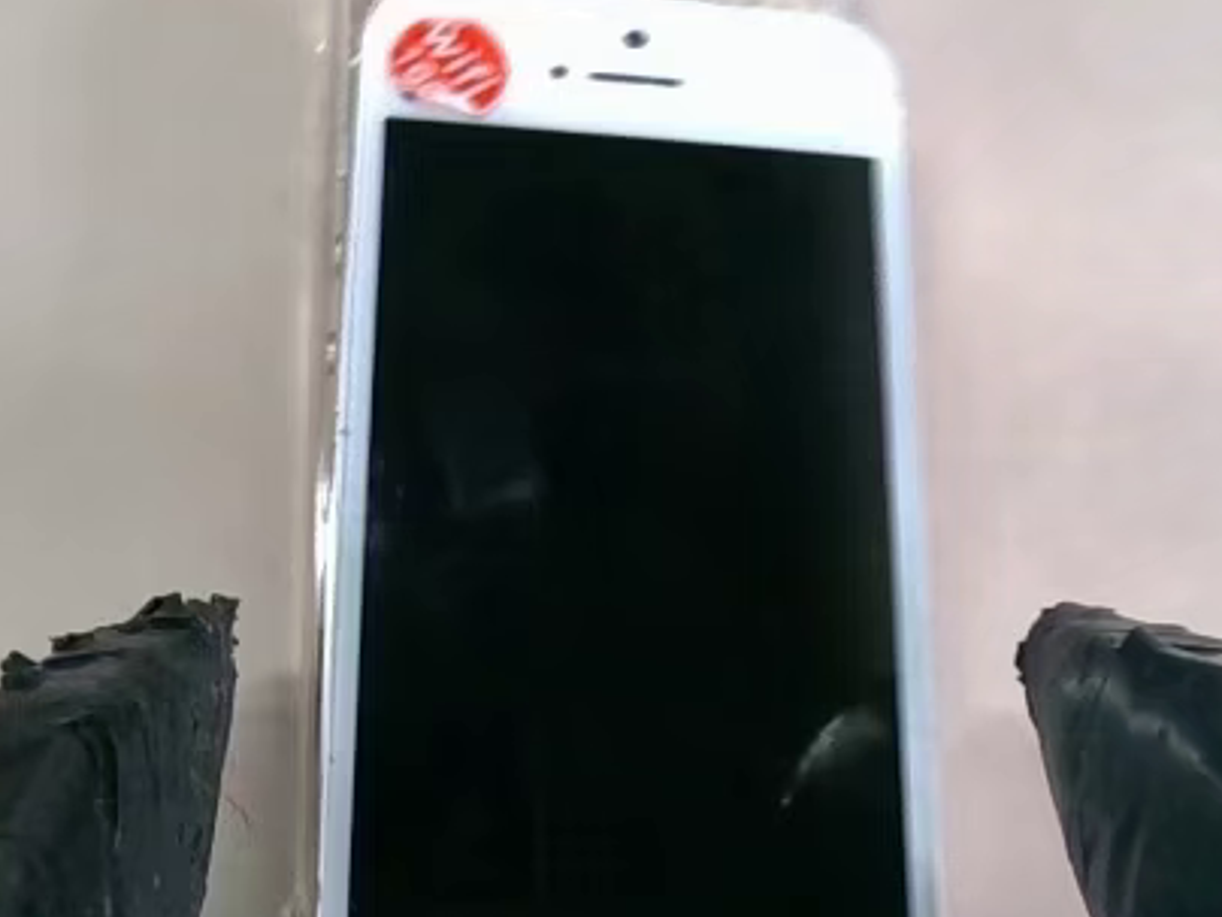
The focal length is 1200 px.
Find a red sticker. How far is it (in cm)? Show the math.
Pixel: (446, 62)
Endpoints: (388, 46), (509, 75)
Size in pixels = sqrt((509 - 388)^2 + (75 - 46)^2) = 124 px
Physical size: about 1.2 cm
Depth = focal length * physical size / size in pixels = 1200 * 1.2 / 124 = 11.6 cm
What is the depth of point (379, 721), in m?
0.100
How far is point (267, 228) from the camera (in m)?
0.120
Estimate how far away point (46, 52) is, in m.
0.121
